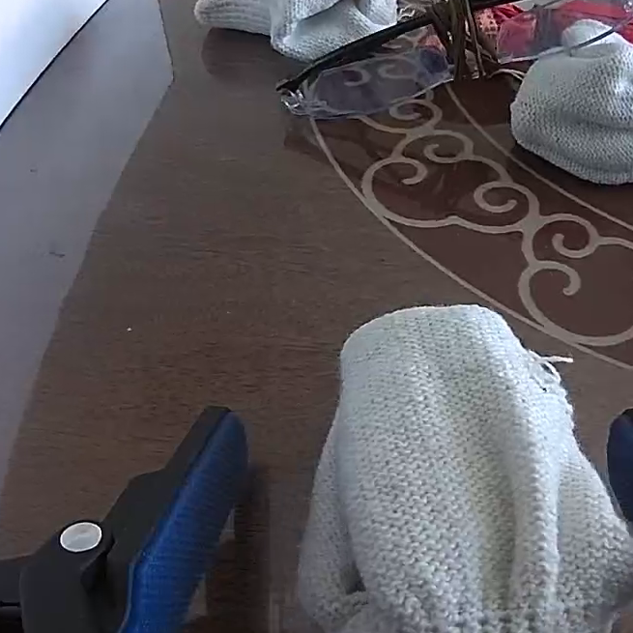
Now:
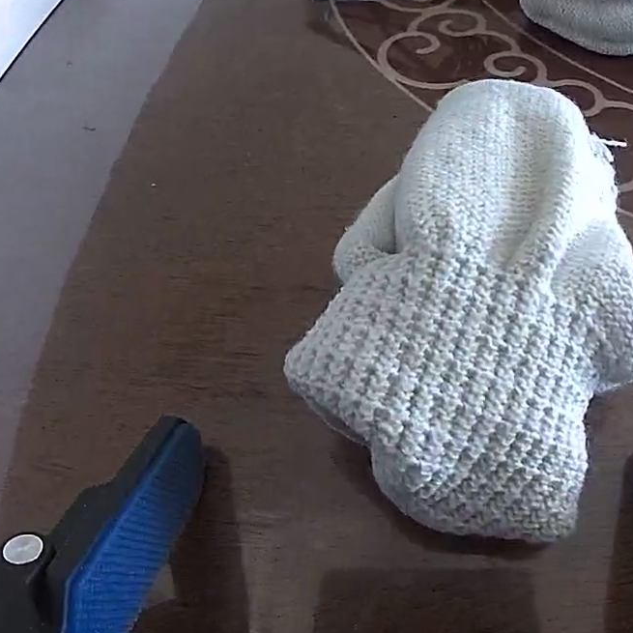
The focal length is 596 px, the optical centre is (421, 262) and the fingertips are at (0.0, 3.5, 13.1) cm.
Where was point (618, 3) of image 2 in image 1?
[615, 133]
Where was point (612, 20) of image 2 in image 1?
[607, 150]
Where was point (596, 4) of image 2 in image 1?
[593, 134]
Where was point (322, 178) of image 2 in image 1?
[308, 332]
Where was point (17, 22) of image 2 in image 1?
out of view
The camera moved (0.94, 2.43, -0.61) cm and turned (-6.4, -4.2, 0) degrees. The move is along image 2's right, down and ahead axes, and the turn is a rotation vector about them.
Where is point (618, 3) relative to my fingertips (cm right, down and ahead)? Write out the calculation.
In image 1: (615, 133)
Lens distortion: too large to triangulate
Estimated depth ≈ 17.5 cm
Right of the camera ≈ 6.5 cm
Down from the camera ≈ -8.5 cm
Offset = (right, down, depth) − fingertips = (6.5, -8.5, 17.5) − (0.0, 3.5, 13.1) = (6.5, -12.0, 4.4) cm
Would the fingertips close on that exact spot? no
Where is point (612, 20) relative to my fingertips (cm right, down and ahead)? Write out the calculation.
In image 1: (607, 150)
Lens distortion: too large to triangulate
Estimated depth ≈ 17.8 cm
Right of the camera ≈ 6.3 cm
Down from the camera ≈ -8.0 cm
Offset = (right, down, depth) − fingertips = (6.3, -8.0, 17.8) − (0.0, 3.5, 13.1) = (6.3, -11.5, 4.7) cm
Would the fingertips close on that exact spot? no
